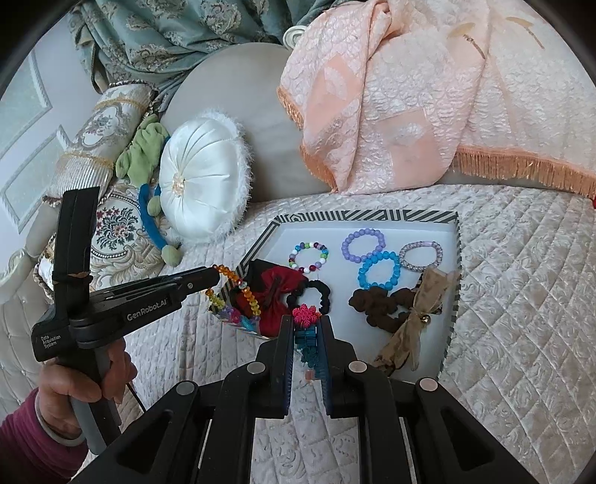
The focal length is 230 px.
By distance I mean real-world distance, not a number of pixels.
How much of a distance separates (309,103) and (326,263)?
1.044ft

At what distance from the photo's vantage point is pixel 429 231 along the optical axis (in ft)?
0.967

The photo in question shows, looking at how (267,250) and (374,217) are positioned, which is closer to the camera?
(374,217)

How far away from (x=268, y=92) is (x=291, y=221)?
32.9 cm

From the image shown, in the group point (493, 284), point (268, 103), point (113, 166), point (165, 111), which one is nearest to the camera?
point (493, 284)

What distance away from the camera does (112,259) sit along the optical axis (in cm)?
56.0

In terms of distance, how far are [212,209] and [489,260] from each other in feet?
1.849

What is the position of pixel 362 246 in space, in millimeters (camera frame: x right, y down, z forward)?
(96, 6, 337)

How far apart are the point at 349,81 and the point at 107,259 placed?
809 millimetres

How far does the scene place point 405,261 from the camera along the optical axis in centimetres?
27.3

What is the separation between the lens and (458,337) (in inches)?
7.02

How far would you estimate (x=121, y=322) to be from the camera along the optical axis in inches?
3.91

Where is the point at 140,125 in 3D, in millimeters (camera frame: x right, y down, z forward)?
(-646, -503, 698)

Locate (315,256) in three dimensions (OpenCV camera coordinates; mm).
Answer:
(28, 24, 364)

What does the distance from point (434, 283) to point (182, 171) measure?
2.057ft

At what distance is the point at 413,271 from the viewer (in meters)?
0.262

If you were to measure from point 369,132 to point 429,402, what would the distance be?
43.6 centimetres

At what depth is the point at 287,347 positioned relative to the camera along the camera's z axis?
8.8 cm

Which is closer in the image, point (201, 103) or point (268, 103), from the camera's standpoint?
point (268, 103)

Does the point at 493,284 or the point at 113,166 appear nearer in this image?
the point at 493,284

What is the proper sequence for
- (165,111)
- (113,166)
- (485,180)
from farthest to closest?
(165,111) → (113,166) → (485,180)

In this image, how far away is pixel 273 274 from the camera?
33.3 cm

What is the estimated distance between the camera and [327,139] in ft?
1.360
